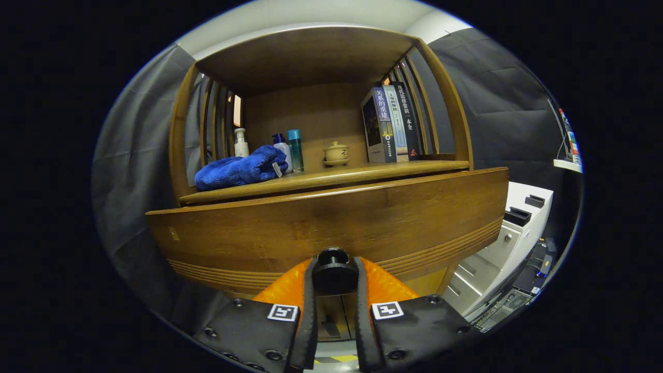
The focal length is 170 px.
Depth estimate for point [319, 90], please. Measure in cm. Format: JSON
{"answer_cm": 55.8}
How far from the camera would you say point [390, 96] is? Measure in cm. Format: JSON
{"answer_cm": 38.9}
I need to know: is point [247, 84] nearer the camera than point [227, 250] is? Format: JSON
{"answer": false}
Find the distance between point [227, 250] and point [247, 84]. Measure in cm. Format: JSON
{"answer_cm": 62.5}
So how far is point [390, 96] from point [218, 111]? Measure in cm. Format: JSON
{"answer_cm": 51.5}
